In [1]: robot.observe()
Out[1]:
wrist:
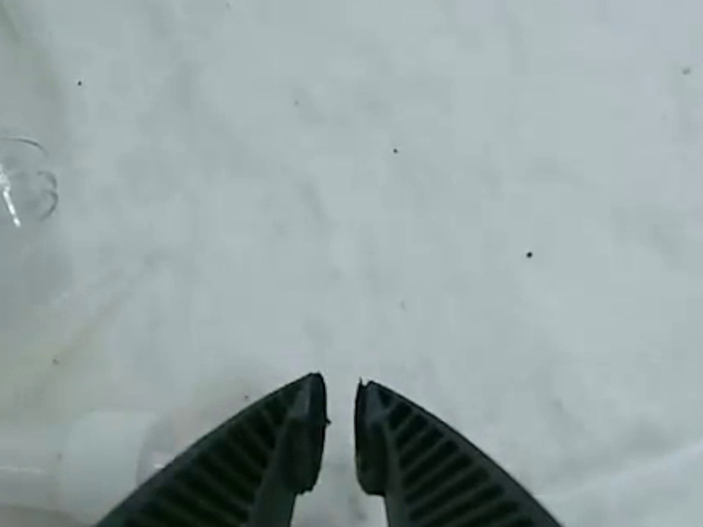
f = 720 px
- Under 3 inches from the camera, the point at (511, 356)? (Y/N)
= N
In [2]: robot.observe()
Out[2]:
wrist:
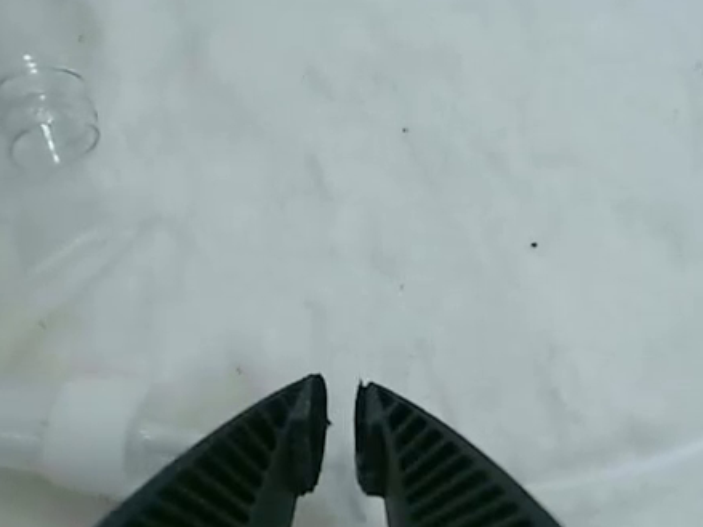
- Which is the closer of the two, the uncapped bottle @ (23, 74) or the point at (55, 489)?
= point at (55, 489)
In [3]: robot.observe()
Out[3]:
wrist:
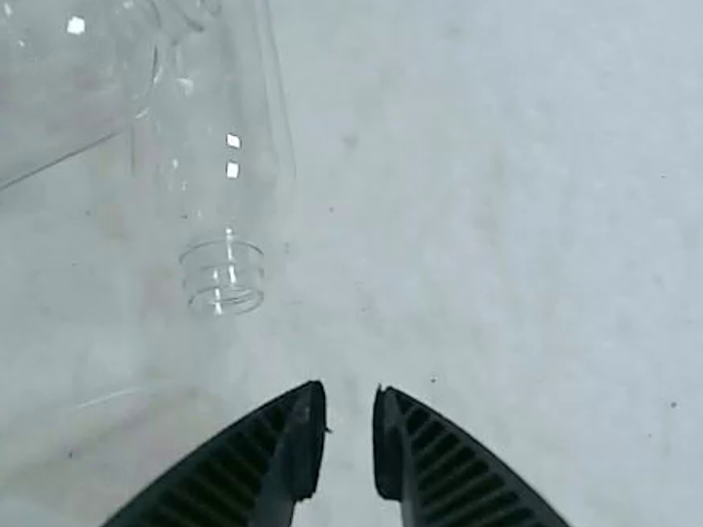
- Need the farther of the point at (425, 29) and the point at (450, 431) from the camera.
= point at (425, 29)
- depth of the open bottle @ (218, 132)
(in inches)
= 8.7
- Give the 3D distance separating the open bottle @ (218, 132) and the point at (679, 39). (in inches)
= 6.6
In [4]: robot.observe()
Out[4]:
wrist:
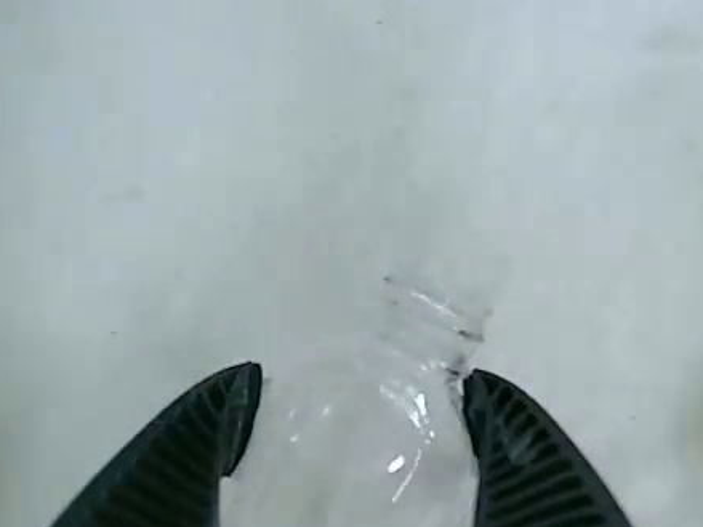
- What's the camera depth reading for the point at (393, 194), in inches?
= 9.3
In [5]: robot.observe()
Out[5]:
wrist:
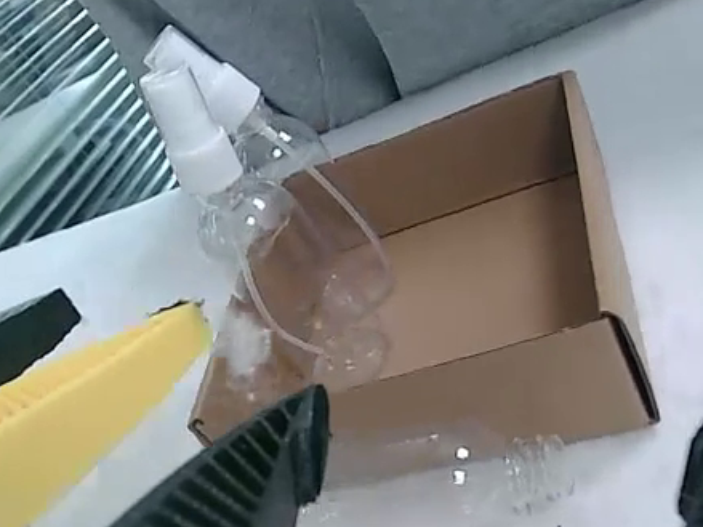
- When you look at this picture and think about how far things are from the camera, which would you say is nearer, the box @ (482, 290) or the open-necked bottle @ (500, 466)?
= open-necked bottle
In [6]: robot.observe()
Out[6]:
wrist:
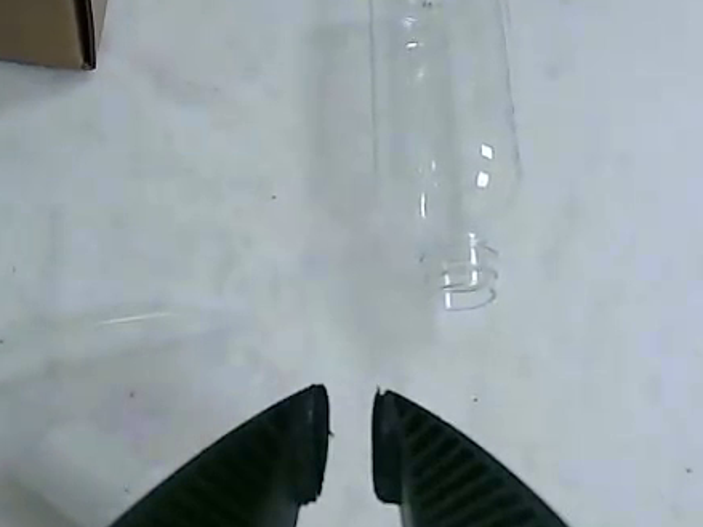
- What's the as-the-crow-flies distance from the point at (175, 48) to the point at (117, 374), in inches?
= 4.3
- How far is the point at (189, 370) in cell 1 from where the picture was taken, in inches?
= 6.4
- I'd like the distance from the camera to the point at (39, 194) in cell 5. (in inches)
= 42.3
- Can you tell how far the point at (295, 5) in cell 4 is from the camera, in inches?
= 10.7
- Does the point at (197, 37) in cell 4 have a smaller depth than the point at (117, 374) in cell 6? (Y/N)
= N
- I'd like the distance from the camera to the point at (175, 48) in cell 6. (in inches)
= 9.3
